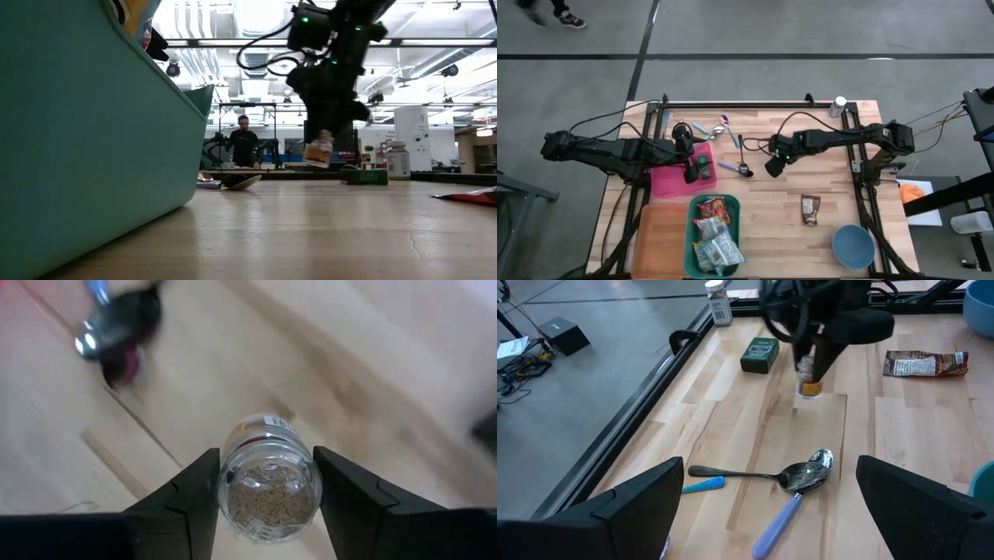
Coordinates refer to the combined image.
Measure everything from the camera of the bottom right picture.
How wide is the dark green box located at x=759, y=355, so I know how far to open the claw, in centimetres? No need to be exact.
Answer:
Maybe 6 centimeters.
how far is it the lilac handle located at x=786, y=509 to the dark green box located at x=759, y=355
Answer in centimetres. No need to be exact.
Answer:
Estimated: 31 centimeters.
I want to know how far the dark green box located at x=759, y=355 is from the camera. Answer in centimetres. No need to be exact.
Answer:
Somewhere near 50 centimeters.
